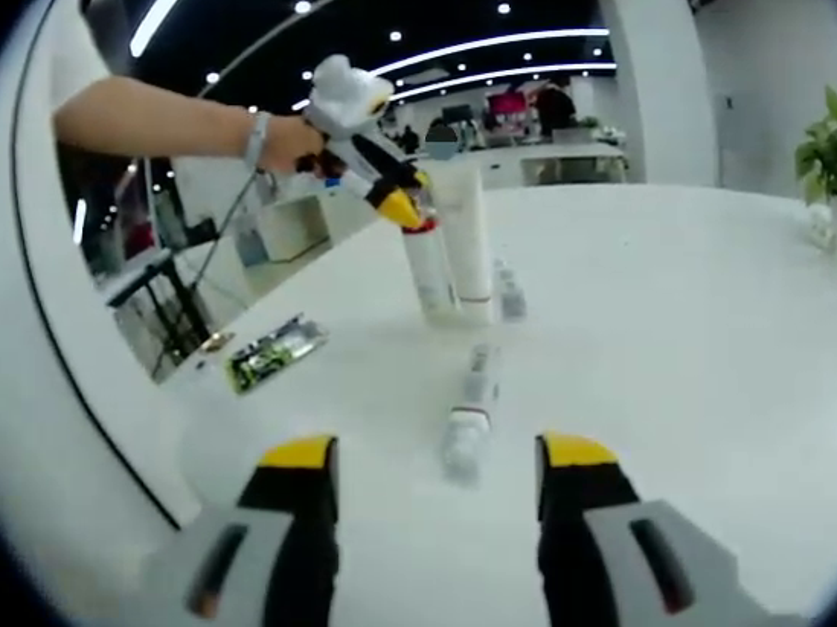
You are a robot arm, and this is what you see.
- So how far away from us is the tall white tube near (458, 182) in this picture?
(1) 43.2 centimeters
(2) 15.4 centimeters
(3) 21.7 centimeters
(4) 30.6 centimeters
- 4
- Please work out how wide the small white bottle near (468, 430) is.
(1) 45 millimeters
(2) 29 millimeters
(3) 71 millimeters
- 2
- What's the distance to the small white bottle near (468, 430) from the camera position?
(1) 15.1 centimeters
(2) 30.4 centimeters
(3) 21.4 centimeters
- 3
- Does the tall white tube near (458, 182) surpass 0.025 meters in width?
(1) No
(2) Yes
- 2
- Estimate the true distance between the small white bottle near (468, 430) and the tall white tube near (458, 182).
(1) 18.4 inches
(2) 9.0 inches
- 2
